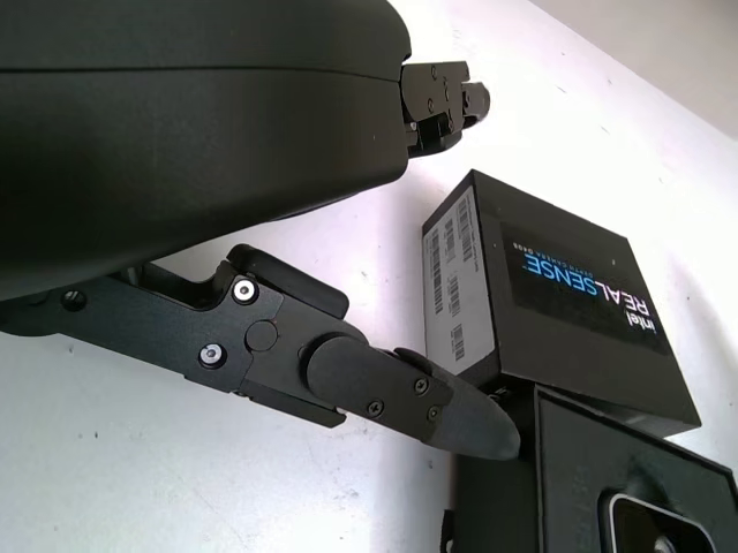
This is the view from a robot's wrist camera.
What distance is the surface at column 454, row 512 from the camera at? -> 13.3 centimetres.
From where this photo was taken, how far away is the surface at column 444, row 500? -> 13.6 centimetres.
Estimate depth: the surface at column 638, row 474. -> 12.4 centimetres.
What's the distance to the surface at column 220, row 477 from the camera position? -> 11.4 centimetres.
